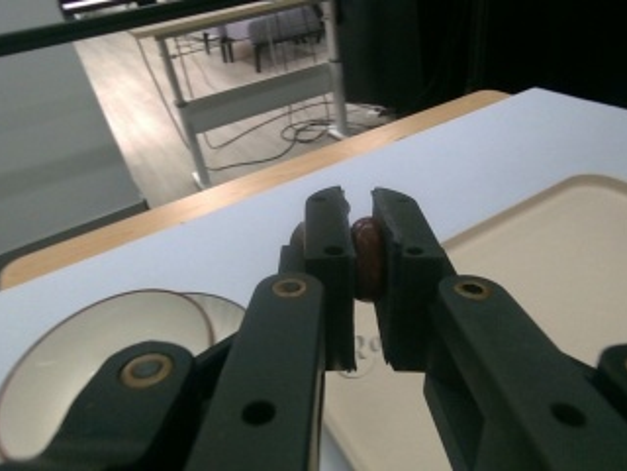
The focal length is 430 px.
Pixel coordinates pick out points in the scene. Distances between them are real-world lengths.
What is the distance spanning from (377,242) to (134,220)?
0.51 m

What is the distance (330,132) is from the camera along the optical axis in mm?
2315

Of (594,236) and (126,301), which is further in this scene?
(594,236)

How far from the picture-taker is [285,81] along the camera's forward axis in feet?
6.20

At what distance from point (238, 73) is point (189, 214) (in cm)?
320.8

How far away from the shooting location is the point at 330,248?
89 mm

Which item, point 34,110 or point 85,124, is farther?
point 85,124

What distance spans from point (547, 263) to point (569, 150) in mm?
228

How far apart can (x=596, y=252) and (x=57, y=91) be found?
169.3 centimetres

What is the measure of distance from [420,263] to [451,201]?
0.39 m

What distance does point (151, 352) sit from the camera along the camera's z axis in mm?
65

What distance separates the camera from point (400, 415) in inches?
10.31

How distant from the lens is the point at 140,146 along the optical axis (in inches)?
103.17

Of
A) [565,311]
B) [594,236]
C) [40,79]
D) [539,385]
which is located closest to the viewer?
[539,385]

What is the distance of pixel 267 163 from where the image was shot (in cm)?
218.1

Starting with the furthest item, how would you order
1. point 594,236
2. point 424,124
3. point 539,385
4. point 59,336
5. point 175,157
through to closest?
point 175,157 → point 424,124 → point 594,236 → point 59,336 → point 539,385

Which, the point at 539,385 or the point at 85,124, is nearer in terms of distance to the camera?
the point at 539,385

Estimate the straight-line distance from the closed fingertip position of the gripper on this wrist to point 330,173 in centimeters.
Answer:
43.7

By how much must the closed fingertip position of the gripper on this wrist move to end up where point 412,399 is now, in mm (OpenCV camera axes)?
(55, 109, 162)

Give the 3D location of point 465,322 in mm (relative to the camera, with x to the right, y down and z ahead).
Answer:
(25, 14, 68)

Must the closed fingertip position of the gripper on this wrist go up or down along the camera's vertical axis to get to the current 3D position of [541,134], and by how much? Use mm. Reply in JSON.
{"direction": "up", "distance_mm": 128}

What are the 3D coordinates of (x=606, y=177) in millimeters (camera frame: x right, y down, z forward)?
(299, -59, 420)

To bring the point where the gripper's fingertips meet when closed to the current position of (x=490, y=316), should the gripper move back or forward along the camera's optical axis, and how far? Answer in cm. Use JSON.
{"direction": "back", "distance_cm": 3.8}

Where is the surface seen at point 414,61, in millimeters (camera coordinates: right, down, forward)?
(442, -757, 1836)

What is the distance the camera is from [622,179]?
1.349 feet

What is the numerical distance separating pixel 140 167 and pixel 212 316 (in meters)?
2.25

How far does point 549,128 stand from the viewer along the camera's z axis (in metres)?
0.56
